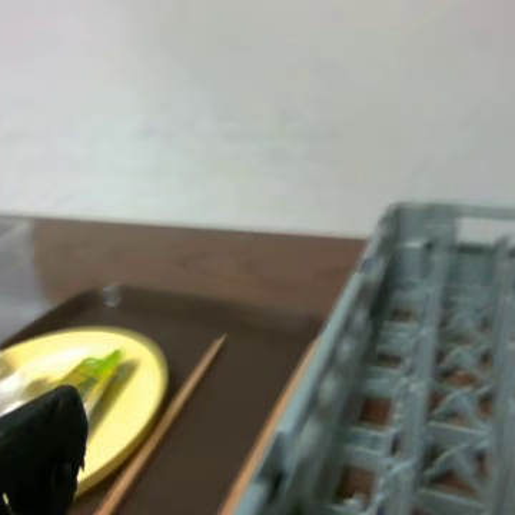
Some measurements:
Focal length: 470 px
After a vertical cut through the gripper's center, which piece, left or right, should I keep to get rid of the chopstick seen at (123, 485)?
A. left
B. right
B
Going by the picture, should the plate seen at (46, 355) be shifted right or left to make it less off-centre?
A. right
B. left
A
